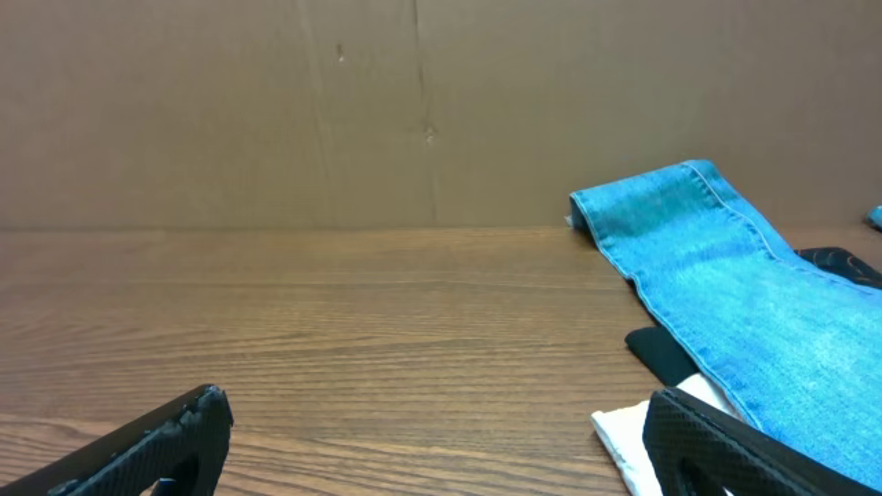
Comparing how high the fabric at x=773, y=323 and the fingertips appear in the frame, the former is higher.
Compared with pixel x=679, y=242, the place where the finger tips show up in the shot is lower.
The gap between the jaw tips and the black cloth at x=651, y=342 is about 33.2 cm.
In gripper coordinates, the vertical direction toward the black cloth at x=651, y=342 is down.
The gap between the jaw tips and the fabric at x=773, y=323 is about 35.4 cm.
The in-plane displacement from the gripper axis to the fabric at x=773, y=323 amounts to 25.5 cm to the right and 12.2 cm down.
